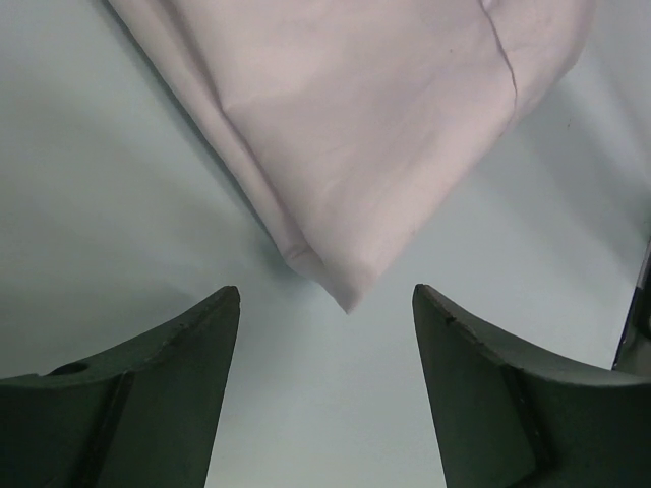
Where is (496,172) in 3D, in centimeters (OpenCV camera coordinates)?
(11.0, -4.4, 26.2)

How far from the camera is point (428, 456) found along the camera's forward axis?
23.2cm

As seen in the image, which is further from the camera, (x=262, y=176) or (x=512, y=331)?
(x=512, y=331)

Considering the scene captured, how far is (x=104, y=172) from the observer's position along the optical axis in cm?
15.5

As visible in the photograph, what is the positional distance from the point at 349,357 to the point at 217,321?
0.104 meters

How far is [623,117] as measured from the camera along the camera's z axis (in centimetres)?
35.4

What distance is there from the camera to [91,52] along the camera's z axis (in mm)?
154

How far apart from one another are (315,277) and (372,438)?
99 mm

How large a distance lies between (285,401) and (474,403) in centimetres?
12.3

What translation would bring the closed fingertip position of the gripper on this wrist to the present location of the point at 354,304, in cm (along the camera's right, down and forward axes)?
(1.2, 1.1, 2.4)

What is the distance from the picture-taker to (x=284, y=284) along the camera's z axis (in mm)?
191

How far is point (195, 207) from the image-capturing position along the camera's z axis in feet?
0.562

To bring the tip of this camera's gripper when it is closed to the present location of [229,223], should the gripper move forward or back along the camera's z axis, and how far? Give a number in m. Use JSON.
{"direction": "forward", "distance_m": 0.029}

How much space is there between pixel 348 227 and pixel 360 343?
7.1cm

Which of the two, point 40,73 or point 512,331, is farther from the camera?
point 512,331

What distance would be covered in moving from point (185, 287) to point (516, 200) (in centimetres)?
22.2

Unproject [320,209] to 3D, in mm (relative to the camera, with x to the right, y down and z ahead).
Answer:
(-4, -13, 171)

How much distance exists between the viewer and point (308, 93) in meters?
0.174

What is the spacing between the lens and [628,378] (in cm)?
6.1

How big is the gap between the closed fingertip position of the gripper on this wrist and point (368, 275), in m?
0.030

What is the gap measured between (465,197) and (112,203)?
193 mm

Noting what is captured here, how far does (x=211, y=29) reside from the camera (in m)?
0.158

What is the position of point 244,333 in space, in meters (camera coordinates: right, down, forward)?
(-0.040, 0.044, 0.181)

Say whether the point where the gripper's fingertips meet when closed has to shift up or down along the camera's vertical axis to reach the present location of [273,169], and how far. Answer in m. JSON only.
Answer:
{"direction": "up", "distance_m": 0.048}

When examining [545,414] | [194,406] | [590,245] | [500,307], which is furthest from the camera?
[590,245]

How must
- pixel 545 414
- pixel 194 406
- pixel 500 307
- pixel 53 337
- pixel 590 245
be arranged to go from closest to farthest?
1. pixel 545 414
2. pixel 194 406
3. pixel 53 337
4. pixel 500 307
5. pixel 590 245

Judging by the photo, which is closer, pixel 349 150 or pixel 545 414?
pixel 545 414
